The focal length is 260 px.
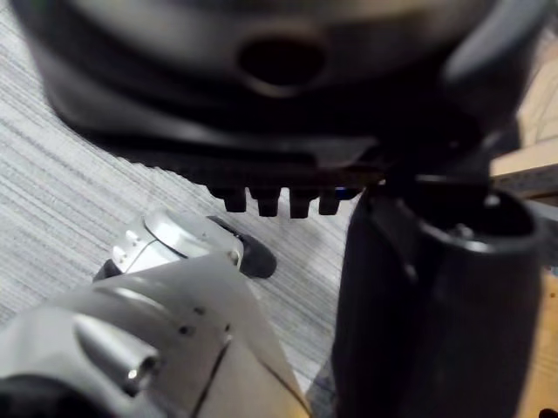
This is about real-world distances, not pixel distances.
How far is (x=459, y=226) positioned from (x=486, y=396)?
0.030 m

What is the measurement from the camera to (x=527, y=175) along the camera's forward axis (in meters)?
0.436

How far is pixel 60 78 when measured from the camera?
4.5cm

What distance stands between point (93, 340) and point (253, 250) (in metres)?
0.427

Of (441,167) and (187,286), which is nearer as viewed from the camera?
(441,167)

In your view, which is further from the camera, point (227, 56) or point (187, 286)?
point (187, 286)

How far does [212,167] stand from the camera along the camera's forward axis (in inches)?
2.56

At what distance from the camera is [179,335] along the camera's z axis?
0.080m

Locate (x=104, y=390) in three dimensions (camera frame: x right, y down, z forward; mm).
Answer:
(-39, 34, 54)

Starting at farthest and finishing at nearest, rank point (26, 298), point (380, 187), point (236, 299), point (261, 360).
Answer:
point (26, 298) → point (236, 299) → point (261, 360) → point (380, 187)

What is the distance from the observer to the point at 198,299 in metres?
0.110

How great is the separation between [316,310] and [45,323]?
566 mm

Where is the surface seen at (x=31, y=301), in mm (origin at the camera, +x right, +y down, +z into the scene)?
(-476, 142, 473)

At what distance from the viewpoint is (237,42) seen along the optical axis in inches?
1.62

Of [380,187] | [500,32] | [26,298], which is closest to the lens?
[500,32]

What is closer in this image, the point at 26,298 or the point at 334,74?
the point at 334,74

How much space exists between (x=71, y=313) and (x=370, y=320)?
7.4 centimetres

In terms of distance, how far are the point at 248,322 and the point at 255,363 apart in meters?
0.027

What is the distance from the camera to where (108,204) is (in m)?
0.498

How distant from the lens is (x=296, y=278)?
57.3 centimetres

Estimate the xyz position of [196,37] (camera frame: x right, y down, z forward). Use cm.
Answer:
(-1.5, -2.9, 4.1)

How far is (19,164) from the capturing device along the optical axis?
0.460m

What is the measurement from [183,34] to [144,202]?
1.770 ft
